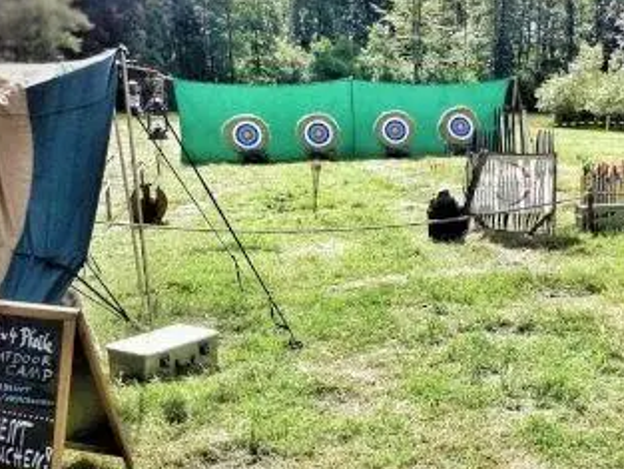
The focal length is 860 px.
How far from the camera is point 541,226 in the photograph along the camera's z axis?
10.7 meters

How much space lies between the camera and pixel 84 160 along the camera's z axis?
594 centimetres

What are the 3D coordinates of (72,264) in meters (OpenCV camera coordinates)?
(-1.63, 0.21, 6.05)

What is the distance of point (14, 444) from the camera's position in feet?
13.6

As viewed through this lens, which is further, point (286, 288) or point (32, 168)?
point (286, 288)

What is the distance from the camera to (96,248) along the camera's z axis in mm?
10545

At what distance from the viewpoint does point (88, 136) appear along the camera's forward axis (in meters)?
5.93

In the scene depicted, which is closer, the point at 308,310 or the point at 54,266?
the point at 54,266

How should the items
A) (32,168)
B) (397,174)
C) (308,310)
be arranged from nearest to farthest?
(32,168)
(308,310)
(397,174)

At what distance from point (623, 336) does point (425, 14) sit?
3.59m

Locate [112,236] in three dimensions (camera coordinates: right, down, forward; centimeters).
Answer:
(-255, 3, 1131)

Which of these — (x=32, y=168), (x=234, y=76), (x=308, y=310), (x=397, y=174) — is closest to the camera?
(x=32, y=168)

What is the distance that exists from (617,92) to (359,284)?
22.6 feet

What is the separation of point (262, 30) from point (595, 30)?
3.04 m

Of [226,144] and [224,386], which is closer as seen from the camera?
[224,386]

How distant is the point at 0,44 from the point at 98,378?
256 centimetres

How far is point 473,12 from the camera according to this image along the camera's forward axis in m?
8.36

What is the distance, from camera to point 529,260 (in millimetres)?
9425

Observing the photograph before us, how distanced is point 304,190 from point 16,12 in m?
13.3

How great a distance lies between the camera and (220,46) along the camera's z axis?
217 inches

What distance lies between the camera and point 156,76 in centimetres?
654

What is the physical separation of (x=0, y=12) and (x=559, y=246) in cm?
897

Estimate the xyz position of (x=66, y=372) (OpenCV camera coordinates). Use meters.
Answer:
(-1.15, 0.65, 4.15)
